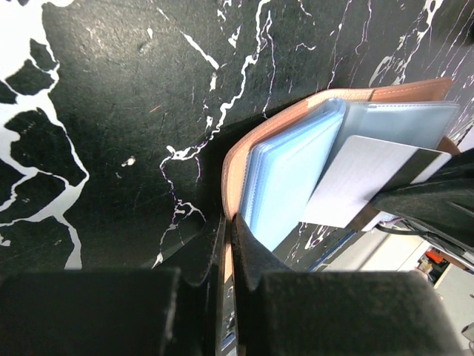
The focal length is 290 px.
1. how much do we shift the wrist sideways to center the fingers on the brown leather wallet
4.7 in to the right.
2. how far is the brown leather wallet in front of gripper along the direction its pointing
2.6 in.
